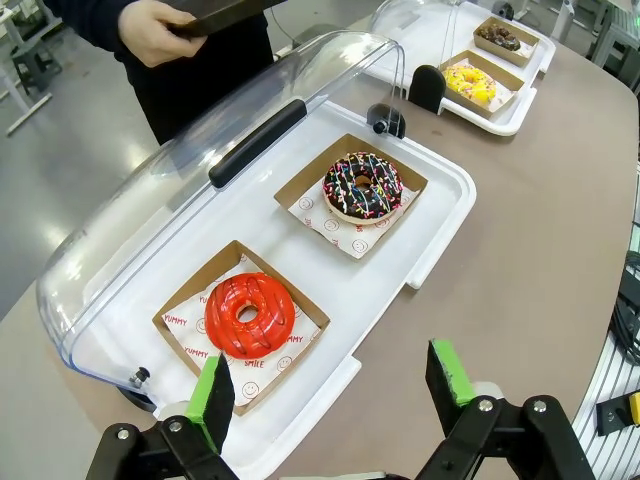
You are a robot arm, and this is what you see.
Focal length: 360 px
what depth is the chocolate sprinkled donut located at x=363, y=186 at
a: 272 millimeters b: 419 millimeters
b: 419 millimeters
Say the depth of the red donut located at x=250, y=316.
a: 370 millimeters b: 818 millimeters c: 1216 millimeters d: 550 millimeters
a: 370 millimeters
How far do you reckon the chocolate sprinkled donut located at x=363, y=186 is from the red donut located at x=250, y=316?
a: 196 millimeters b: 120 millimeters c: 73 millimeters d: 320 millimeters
a: 196 millimeters
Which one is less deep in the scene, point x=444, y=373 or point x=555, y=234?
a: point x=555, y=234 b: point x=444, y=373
b: point x=444, y=373
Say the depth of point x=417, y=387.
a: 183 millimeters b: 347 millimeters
b: 347 millimeters
